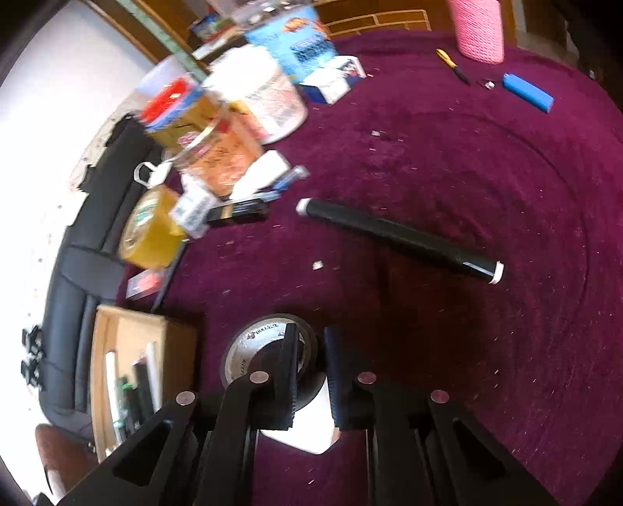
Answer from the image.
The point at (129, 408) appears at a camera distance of 16.2 cm.
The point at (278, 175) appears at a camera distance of 21.1 cm.
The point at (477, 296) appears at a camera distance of 11.9 cm.
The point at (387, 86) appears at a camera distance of 21.7 cm.
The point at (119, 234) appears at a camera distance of 83.5 cm.
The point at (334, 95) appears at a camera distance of 23.6 cm.
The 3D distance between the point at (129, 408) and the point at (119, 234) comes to 99.6 cm.
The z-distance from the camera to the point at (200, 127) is 16.9 cm.
